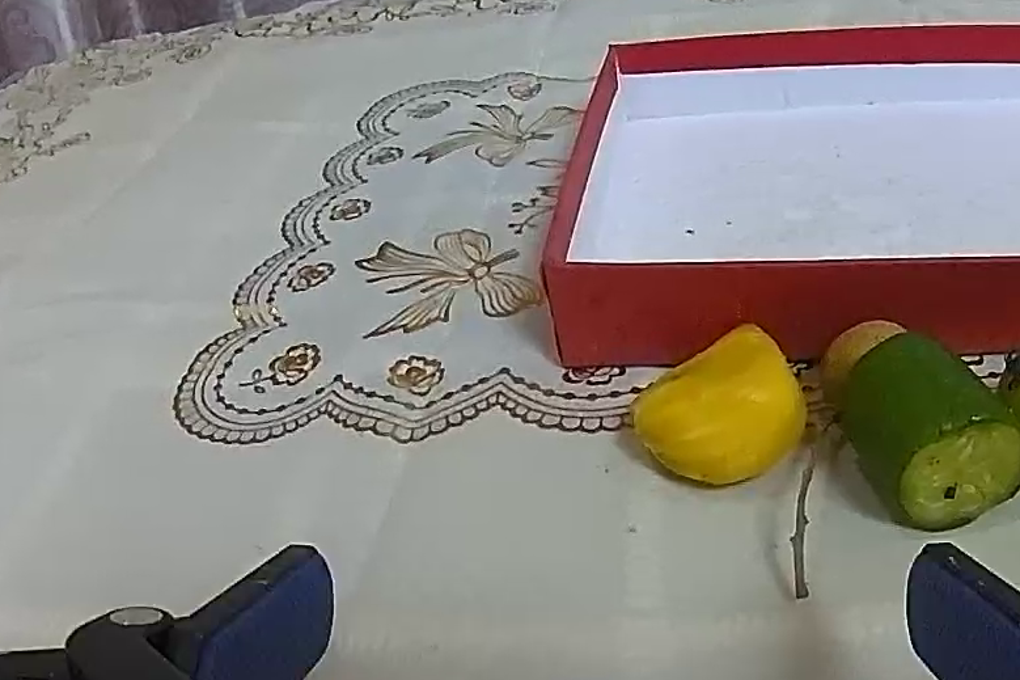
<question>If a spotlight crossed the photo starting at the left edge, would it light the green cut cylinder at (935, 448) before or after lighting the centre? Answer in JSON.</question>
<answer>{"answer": "after"}</answer>
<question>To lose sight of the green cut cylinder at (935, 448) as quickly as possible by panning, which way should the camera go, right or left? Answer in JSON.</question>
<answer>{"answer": "left"}</answer>
